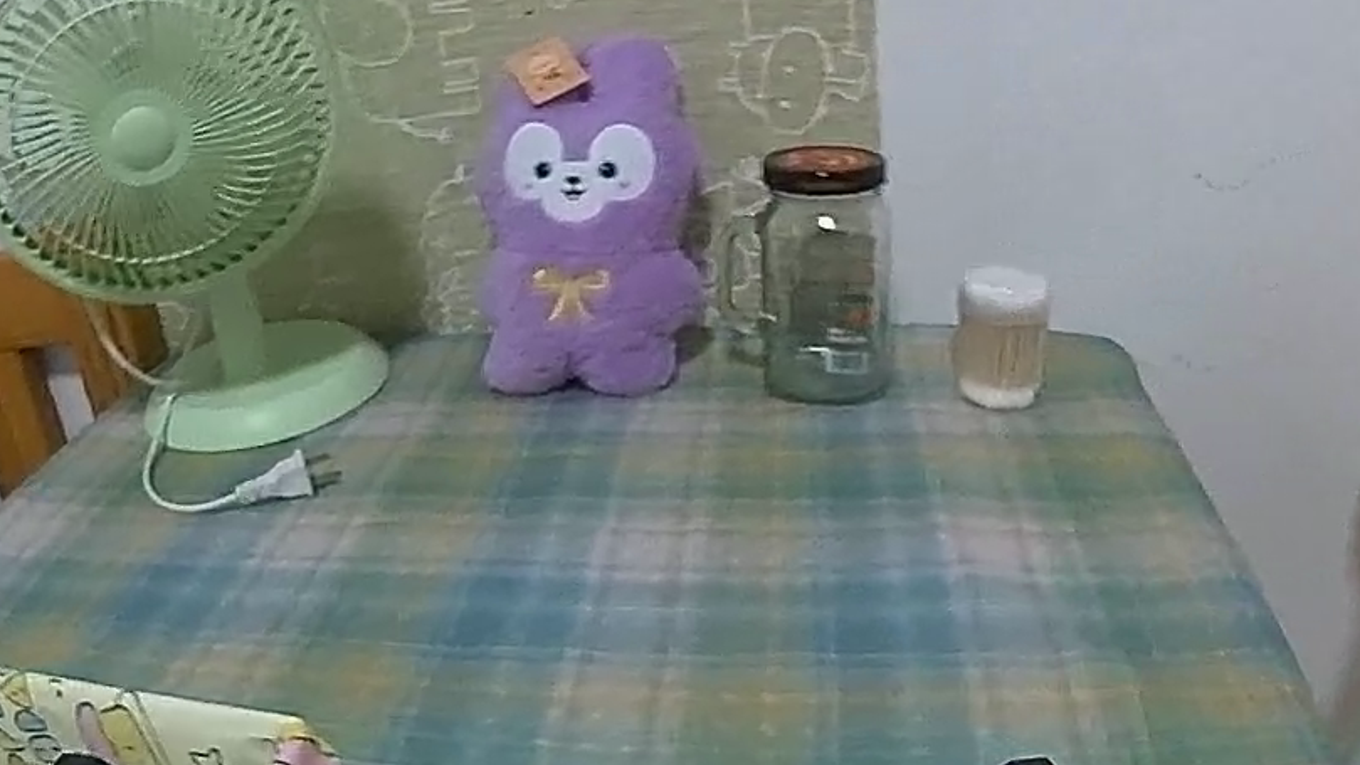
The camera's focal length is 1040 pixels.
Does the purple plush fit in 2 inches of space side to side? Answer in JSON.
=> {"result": false}
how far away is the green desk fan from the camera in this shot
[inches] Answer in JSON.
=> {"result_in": 19.1}
